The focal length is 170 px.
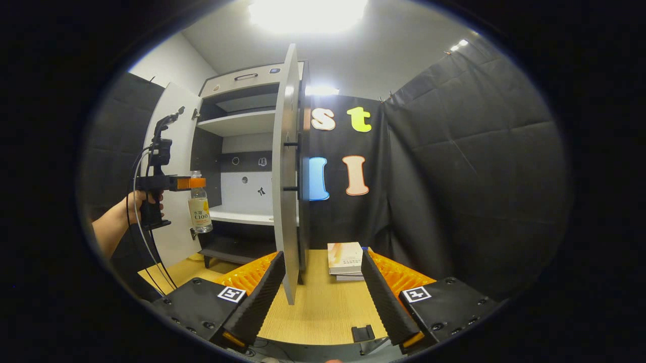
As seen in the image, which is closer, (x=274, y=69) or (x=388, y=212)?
(x=274, y=69)

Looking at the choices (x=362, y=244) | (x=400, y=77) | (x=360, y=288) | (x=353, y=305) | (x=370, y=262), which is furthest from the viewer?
(x=400, y=77)

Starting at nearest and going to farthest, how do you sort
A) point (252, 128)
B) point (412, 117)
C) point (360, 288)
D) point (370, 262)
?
point (370, 262) < point (360, 288) < point (252, 128) < point (412, 117)

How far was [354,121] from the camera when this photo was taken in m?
1.13

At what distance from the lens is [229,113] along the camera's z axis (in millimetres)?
724

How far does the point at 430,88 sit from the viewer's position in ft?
2.00

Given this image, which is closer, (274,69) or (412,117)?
(274,69)

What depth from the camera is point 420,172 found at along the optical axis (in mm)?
808

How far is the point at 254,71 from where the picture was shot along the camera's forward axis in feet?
1.59

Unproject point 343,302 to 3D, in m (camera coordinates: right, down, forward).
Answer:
(0.080, 0.527, 0.468)

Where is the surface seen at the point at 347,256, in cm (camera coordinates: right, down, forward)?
(11.5, 38.1, 67.2)

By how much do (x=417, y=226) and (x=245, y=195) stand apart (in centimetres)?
100.0

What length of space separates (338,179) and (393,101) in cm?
84.6

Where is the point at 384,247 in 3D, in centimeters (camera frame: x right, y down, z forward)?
(46.1, 53.4, 105.2)

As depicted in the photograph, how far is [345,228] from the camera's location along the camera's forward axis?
1.04 m

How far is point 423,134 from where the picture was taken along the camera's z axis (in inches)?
29.98

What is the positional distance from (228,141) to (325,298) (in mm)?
996

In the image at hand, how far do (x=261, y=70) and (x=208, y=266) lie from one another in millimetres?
1110

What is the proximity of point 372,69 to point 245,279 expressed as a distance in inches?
92.04

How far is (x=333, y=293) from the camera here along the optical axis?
1.746ft

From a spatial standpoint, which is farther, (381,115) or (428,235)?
(381,115)

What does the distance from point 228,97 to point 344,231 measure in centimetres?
113.5

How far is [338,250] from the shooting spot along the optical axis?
2.419 feet
